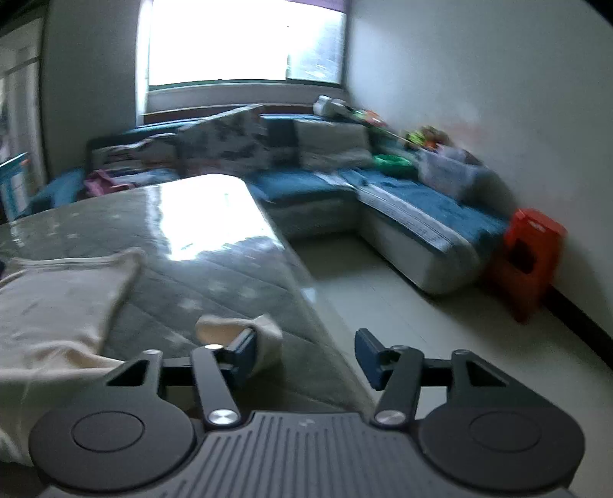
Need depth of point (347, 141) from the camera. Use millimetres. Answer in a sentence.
Point (347, 141) has a depth from the camera of 1950 mm.

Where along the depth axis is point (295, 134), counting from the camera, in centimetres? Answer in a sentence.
The distance between the lens and point (295, 134) is 190.3 cm.

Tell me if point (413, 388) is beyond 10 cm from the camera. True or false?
false

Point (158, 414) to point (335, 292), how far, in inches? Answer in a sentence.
The real-world distance between point (158, 414) and point (335, 292) is approximately 51.4 in.

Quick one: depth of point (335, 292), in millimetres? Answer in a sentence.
Along the camera's viewing axis, point (335, 292) is 1343 mm out.

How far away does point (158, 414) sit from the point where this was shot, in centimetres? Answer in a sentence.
The camera sees point (158, 414) at a depth of 5.0 cm.

